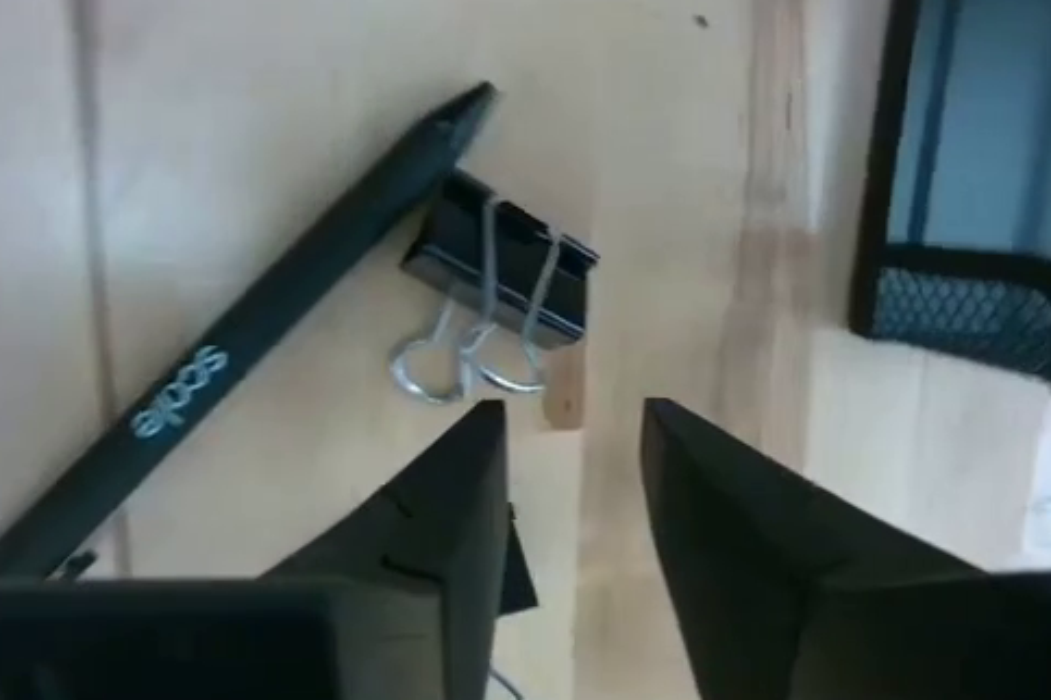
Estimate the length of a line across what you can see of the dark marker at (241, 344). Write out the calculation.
Physical size ≈ 1.0 cm
Endpoints: (217, 320), (258, 361)
Size in pixels = sqrt((258 - 217)^2 + (361 - 320)^2) = 58 px
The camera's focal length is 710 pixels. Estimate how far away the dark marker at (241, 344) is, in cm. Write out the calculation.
Distance from the camera = focal length * physical size / size in pixels = 710 * 1.0 / 58 = 12.2 cm
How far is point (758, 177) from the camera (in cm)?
14.4
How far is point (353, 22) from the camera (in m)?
0.116
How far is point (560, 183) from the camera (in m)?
0.132
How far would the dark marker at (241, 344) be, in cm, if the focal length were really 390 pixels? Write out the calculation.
Distance from the camera = focal length * physical size / size in pixels = 390 * 1.0 / 58 = 6.7 cm
